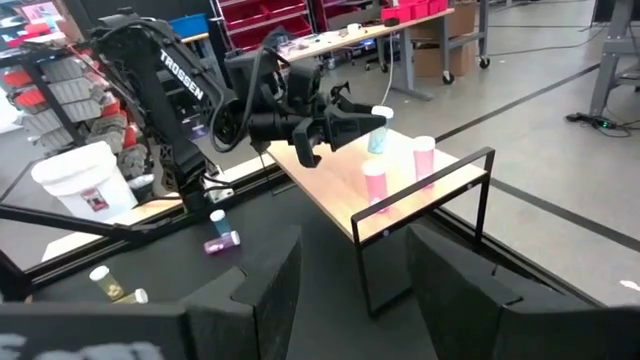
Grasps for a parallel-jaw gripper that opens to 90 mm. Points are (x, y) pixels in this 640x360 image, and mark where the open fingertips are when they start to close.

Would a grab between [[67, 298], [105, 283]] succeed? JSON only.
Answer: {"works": false, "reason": "finger_hits_object"}

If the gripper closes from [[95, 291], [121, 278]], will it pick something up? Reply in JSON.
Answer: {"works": true}

